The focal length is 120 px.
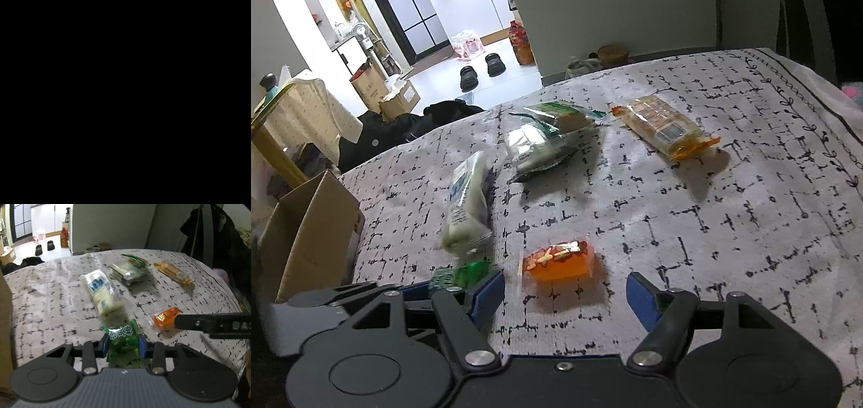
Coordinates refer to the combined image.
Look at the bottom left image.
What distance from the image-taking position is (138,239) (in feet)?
4.176

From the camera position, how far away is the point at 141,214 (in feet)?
3.299

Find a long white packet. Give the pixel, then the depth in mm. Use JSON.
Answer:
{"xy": [102, 291], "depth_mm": 189}

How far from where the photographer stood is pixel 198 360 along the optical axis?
0.201 feet

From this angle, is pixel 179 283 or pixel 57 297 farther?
pixel 179 283

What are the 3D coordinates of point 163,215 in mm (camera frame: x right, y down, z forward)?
(437, -1032, 935)

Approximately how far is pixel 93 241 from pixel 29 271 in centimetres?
106.3

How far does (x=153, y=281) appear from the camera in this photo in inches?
10.65

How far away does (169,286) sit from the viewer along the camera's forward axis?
0.871ft

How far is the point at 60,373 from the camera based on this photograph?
5.1cm

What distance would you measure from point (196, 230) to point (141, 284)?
1.525 feet

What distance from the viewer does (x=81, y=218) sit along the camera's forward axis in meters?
0.829

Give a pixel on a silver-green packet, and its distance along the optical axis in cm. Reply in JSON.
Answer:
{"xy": [130, 273], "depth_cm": 23.7}

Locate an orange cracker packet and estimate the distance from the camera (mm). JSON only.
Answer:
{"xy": [172, 273], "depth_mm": 273}

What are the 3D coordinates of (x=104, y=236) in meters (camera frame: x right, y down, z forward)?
(-0.218, -0.786, 1.094)

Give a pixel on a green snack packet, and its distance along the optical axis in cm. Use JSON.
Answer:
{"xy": [123, 339], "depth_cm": 13.6}

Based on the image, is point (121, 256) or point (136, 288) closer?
point (136, 288)

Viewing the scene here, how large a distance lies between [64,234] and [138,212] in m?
0.963

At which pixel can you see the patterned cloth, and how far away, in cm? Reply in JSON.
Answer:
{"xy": [47, 292], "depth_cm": 20.6}

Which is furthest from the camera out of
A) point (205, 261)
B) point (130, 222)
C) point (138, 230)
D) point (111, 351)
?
point (138, 230)

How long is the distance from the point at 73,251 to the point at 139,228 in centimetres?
81.7

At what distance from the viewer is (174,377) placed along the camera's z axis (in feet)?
0.166
